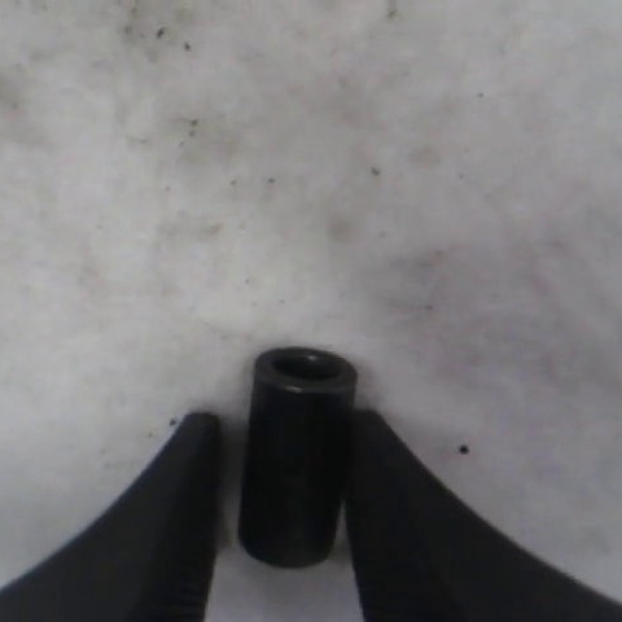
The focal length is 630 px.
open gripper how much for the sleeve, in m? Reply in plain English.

The sleeve is roughly 0.018 m across.

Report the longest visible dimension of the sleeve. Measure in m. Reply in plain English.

At its longest, the sleeve measures roughly 0.038 m.

